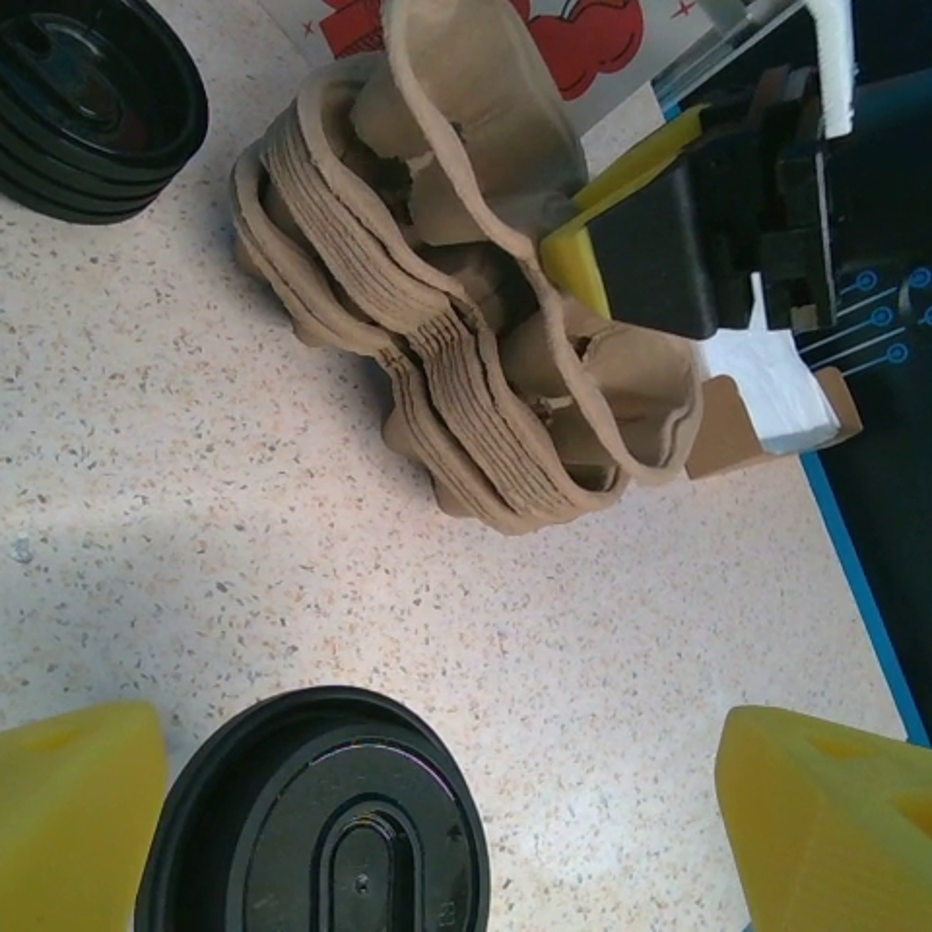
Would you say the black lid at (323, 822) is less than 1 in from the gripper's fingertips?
No.
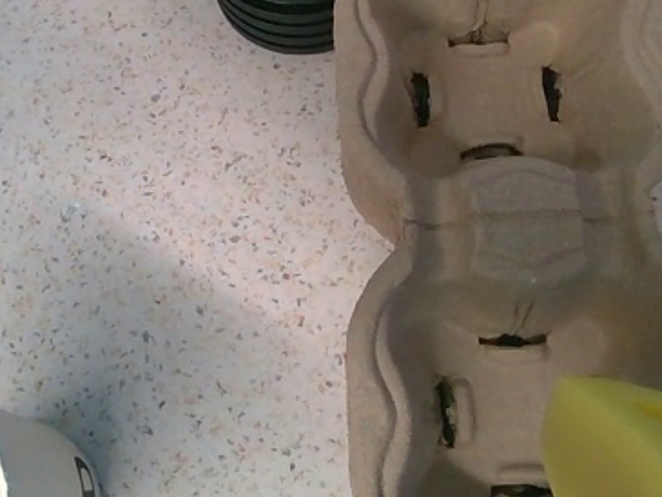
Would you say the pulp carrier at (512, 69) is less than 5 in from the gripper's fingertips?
No.
